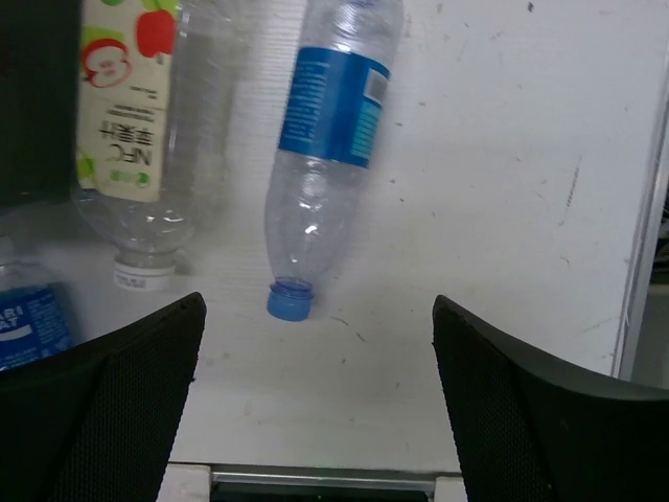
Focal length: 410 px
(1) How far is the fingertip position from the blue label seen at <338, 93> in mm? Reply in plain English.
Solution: The blue label seen at <338, 93> lies roughly 149 mm from the fingertips.
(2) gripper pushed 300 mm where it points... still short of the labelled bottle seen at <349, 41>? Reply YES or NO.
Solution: NO
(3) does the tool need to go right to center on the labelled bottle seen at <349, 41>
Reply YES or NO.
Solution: YES
